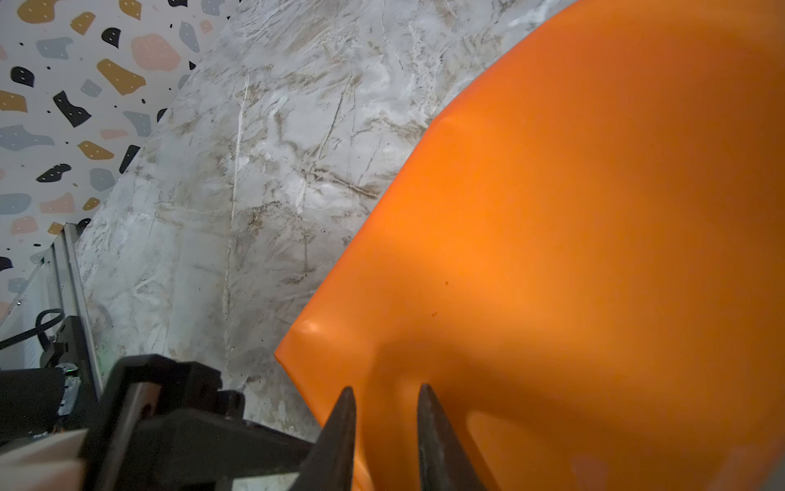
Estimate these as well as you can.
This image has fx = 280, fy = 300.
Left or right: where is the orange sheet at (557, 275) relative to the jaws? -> Right.
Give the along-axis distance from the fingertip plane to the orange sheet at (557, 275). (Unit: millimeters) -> 9 millimeters.
